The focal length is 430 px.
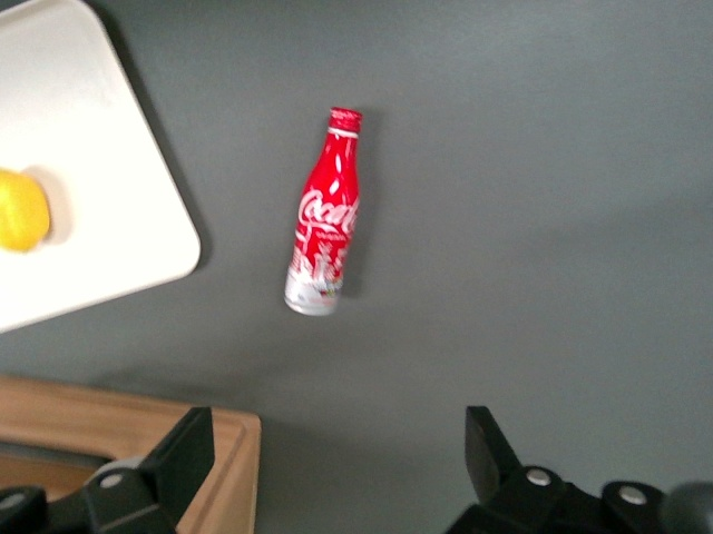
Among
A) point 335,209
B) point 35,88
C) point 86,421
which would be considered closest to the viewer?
point 335,209

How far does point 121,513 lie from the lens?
80 mm

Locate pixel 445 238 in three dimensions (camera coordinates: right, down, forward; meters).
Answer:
(0.083, -0.029, 0.426)

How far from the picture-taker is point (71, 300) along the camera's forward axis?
0.47m

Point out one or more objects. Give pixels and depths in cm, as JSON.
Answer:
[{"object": "yellow lemon", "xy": [20, 210], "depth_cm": 40.1}, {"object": "coke bottle", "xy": [323, 217], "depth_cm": 37.3}]

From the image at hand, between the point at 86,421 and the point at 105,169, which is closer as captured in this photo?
the point at 105,169

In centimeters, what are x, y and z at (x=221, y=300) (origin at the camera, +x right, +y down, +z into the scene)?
(-15.1, 3.6, 46.1)

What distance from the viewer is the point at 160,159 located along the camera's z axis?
16.19 inches

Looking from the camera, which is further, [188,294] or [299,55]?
[188,294]

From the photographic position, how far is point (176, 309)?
46.7 cm

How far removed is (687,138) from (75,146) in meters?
0.57

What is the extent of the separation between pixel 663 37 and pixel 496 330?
11.90 inches

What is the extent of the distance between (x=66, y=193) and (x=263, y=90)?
0.23m

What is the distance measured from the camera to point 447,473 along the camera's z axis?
1.713ft

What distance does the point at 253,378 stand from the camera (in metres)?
0.49

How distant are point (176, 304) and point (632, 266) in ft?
1.56

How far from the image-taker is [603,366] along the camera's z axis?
465mm

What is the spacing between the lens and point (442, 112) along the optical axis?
38.8cm
